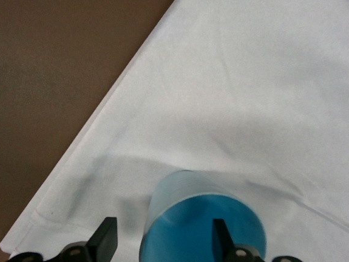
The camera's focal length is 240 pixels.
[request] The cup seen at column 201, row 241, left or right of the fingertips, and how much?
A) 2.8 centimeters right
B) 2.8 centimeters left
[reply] A
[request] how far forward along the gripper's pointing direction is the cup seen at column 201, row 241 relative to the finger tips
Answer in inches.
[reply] 0.9 inches
